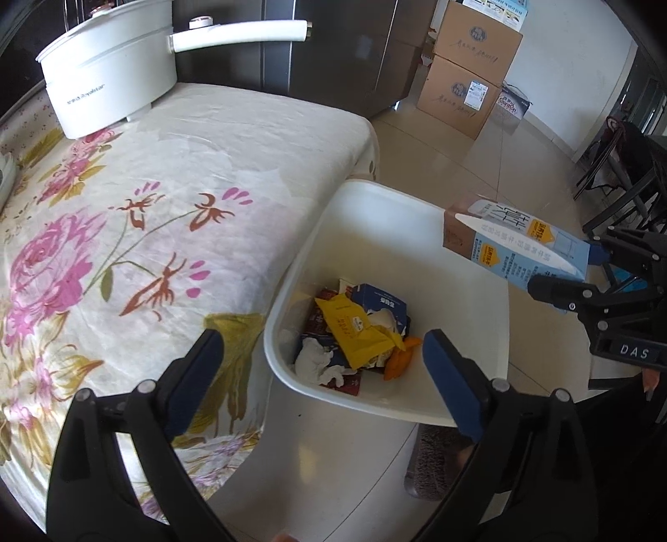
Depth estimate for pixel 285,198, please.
17.9 cm
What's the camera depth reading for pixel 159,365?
11.0 cm
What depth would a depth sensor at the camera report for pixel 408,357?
38.2 cm
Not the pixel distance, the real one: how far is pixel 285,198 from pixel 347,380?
29.5 cm
